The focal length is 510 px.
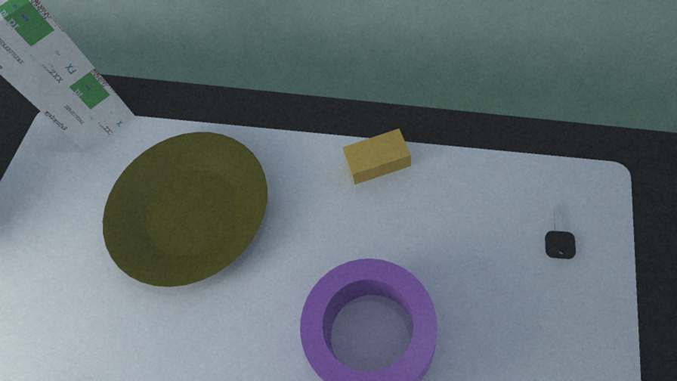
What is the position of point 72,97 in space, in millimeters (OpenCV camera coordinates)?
(-287, -101, 554)

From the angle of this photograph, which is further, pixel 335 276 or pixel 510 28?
pixel 510 28

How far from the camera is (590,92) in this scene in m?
0.767

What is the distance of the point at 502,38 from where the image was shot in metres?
0.711

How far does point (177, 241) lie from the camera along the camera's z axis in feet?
1.762

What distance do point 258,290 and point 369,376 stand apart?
15.0cm

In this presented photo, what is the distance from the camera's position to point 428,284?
48.3cm

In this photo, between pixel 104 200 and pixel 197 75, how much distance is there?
17.57 inches

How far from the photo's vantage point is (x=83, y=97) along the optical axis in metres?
0.564

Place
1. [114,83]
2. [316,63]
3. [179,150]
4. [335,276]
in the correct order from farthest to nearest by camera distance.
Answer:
[316,63] → [114,83] → [179,150] → [335,276]

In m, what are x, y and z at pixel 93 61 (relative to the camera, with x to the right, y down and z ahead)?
(-0.478, -0.251, 1.002)

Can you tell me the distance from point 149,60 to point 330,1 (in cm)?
41.2

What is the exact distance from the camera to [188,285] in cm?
51.7

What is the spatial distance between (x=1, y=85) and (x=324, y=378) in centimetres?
59.5

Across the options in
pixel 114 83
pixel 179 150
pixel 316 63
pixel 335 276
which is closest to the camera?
pixel 335 276

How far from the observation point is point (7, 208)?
0.593 m

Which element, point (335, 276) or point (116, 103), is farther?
point (116, 103)

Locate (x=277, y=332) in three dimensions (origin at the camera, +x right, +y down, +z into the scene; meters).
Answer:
(-0.057, 0.133, 0.483)

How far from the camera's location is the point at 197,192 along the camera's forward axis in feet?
1.842

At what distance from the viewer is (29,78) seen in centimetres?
50.9

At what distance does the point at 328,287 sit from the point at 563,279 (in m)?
0.215

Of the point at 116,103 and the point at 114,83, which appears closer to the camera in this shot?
the point at 116,103

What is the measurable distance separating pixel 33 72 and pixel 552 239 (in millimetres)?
529
